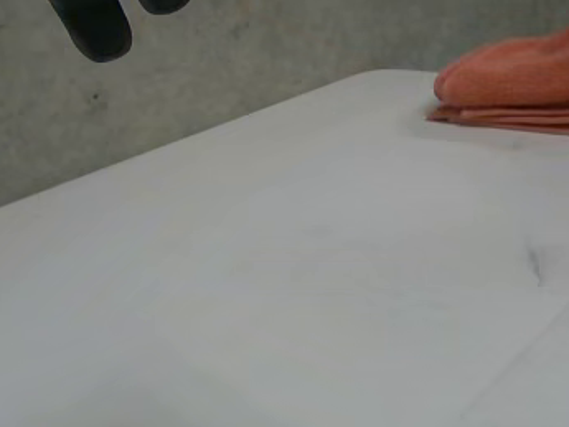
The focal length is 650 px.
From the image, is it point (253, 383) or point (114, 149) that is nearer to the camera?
point (253, 383)

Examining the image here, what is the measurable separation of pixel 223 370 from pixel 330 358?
5.8 centimetres

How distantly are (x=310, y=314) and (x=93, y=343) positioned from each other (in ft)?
0.431

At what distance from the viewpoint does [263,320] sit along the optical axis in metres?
0.388

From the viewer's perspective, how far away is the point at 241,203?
56.6cm

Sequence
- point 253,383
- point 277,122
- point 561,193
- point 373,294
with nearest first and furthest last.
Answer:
point 253,383, point 373,294, point 561,193, point 277,122

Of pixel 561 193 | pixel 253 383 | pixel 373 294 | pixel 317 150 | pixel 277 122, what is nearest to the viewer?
pixel 253 383

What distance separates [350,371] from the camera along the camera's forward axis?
0.329 meters

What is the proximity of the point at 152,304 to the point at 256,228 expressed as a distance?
0.112 m

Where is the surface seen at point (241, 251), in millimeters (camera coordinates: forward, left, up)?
(480, 30, -28)

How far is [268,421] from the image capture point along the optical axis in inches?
12.14

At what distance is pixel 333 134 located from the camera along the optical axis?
27.61 inches

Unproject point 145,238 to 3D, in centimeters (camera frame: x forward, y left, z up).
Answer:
(53.1, 10.9, -2.0)

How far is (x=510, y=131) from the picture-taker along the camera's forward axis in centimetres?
60.8

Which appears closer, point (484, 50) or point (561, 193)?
point (561, 193)

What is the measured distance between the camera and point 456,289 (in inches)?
14.97

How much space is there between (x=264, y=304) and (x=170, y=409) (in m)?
0.096

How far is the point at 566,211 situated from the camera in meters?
0.440

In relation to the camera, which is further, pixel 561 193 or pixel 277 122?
pixel 277 122

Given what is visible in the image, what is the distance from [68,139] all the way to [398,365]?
0.506m

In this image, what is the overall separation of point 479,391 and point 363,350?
6.9 cm

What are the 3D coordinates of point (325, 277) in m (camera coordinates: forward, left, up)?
(0.421, -0.027, -0.042)

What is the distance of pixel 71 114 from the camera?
71.1 cm
